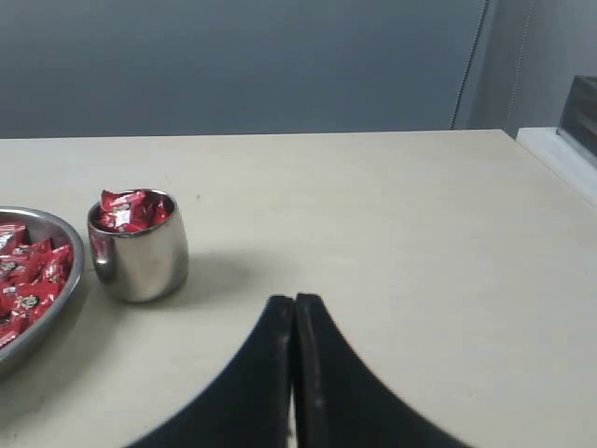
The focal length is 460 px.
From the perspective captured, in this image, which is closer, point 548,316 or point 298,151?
point 548,316

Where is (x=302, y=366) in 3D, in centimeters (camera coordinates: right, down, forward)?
(0.1, 3.0, 8.7)

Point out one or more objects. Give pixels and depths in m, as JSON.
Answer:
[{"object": "cup", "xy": [140, 257], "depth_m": 0.349}]

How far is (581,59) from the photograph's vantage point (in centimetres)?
73.9

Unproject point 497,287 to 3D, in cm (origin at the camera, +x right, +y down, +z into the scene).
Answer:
(17.5, 7.2, 40.3)

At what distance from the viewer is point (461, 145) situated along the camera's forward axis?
0.649 meters

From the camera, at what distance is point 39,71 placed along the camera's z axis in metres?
0.876

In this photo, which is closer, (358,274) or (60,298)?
(60,298)

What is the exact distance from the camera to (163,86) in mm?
904

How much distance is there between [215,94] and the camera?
91.8 cm

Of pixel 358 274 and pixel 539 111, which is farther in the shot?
pixel 539 111

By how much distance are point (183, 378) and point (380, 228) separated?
24.7 cm

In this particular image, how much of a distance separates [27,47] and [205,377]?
0.797m

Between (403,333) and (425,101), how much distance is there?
0.711 metres

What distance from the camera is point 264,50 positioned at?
0.879m

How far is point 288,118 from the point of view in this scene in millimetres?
956

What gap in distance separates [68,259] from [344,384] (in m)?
0.366

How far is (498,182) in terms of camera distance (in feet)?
1.840
